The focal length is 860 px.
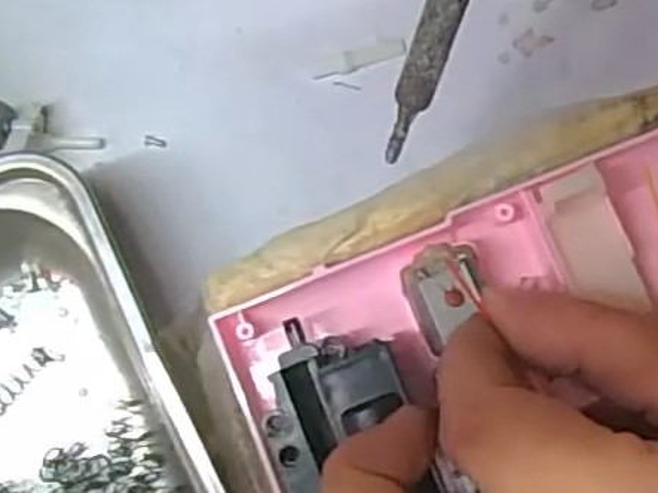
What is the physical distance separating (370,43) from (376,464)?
0.15 meters

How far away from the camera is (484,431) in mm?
165

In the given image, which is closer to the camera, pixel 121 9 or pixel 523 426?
pixel 523 426

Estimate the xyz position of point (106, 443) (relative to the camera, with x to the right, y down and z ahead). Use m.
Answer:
(-0.067, 0.059, 0.256)

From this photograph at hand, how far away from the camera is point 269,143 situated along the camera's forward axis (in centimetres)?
27.3

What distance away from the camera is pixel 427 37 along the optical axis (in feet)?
0.61

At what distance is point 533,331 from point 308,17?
0.14 metres

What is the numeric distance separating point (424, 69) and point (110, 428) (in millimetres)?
144

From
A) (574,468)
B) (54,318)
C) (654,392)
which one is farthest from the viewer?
(54,318)

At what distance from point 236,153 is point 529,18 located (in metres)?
0.10

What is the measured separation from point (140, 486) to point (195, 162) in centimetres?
10.1

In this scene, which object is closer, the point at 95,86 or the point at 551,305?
the point at 551,305

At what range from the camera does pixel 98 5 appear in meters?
0.28

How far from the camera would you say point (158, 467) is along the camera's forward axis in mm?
253

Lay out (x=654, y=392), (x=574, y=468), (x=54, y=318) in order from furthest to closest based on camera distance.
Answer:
(x=54, y=318) → (x=654, y=392) → (x=574, y=468)

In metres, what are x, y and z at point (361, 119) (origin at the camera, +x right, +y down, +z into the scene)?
(0.010, -0.040, 0.273)

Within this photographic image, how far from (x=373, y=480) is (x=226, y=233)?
0.388ft

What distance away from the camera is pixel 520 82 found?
0.27m

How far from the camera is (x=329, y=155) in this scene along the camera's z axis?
0.893 ft

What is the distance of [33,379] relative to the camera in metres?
0.26

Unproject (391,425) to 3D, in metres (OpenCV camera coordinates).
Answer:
(0.013, 0.038, 0.184)

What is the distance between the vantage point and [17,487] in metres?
0.26

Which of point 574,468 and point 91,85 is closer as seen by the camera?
point 574,468
